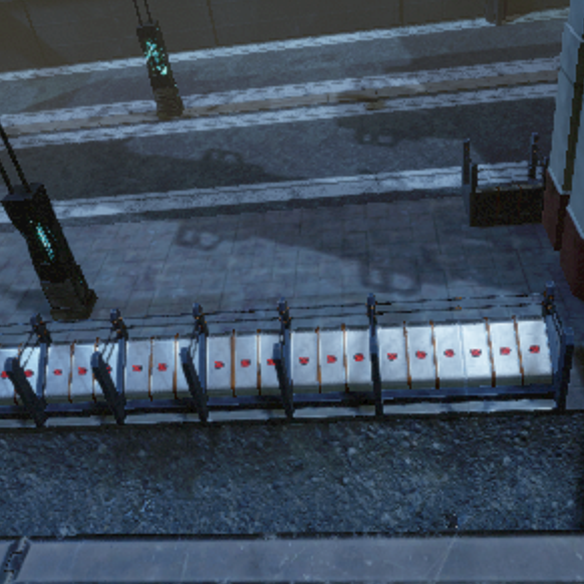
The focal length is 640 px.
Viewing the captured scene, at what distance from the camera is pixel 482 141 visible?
13.6 meters

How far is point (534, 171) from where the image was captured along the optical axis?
454 inches

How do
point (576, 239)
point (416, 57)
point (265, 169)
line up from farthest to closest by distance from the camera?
point (416, 57) > point (265, 169) > point (576, 239)

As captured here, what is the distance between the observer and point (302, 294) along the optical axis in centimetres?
1080

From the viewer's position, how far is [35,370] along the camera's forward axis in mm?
9591

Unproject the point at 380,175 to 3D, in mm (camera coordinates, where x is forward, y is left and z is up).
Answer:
(13159, -1840, 2473)

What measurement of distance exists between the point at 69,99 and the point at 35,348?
11.6 metres

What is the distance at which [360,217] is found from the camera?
1216 centimetres

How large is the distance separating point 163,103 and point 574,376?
12.1 metres

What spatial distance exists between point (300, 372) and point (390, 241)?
3.60 m

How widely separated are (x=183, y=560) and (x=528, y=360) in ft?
16.3

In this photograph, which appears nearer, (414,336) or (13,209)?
(414,336)

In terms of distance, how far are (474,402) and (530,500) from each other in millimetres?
1360

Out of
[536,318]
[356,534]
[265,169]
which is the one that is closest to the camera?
[356,534]

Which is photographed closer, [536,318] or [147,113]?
[536,318]

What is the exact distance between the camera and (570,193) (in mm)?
9365

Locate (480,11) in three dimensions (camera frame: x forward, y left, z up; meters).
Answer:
(18.98, -5.86, 8.76)

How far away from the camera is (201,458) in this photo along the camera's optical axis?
9.28m

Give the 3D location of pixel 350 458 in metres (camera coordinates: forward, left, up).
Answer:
(8.98, -0.78, -2.18)

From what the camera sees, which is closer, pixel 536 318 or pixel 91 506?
pixel 536 318

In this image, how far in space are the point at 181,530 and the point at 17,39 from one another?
18.1 meters

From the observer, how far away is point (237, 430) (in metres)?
9.15

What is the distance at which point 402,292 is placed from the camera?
413 inches
